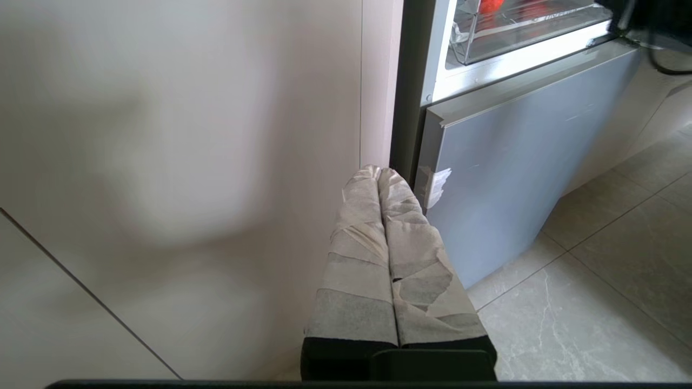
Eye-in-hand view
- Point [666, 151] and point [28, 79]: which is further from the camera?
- Point [666, 151]
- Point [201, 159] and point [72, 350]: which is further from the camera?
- Point [72, 350]
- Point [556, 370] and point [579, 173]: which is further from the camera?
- Point [579, 173]
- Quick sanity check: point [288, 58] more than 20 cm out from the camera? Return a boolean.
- True
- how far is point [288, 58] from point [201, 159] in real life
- 16.0 cm
